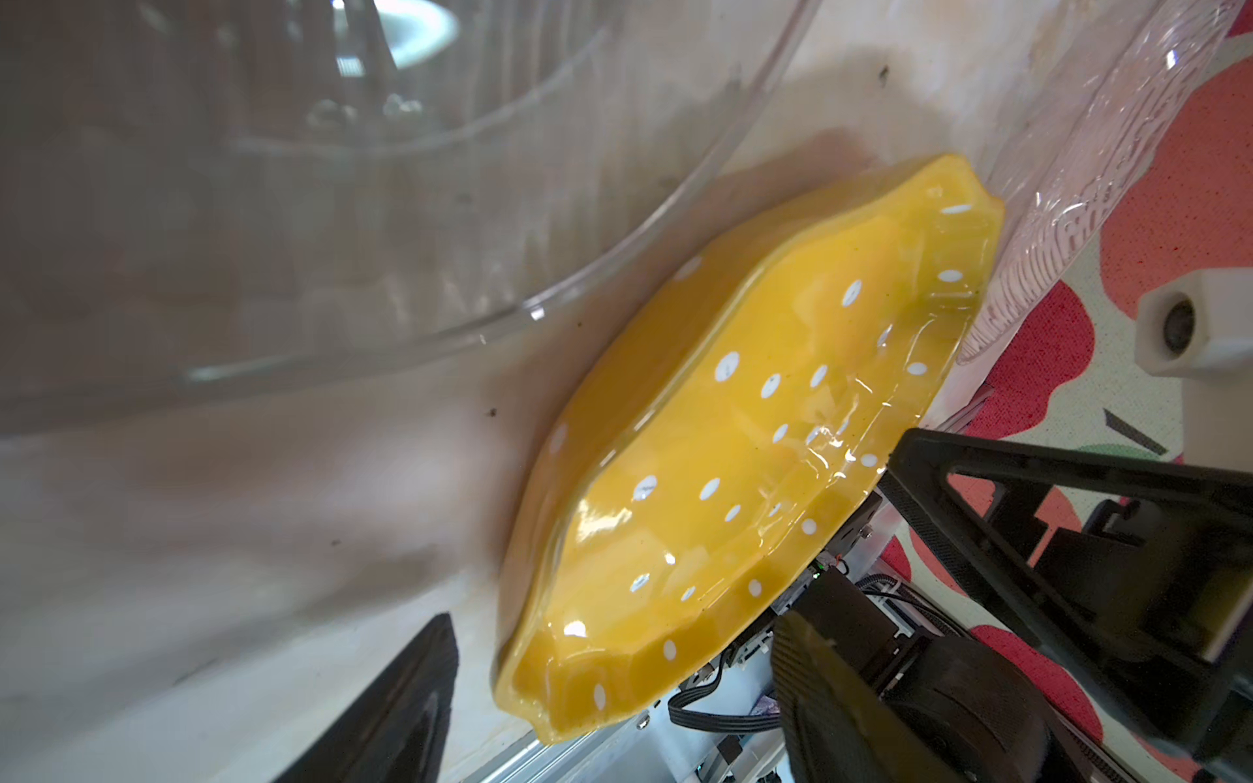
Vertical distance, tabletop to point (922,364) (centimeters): 2.2
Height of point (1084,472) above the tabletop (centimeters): 7.3
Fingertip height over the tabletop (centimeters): 3.2
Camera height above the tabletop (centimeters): 6.6
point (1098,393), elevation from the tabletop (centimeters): 6.2
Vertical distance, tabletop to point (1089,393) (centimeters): 5.7
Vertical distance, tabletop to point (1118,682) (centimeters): 10.3
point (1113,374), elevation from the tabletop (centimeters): 6.1
